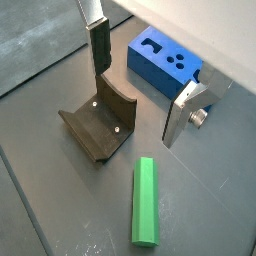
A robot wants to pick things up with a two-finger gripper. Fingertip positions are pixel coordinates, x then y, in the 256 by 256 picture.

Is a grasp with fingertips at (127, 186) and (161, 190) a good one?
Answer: Yes

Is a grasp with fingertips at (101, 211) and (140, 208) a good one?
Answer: No

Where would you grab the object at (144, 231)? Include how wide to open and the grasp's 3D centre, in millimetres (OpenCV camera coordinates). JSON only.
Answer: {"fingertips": [[126, 200], [162, 204]], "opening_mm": 62, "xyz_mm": [34, 96, 267]}

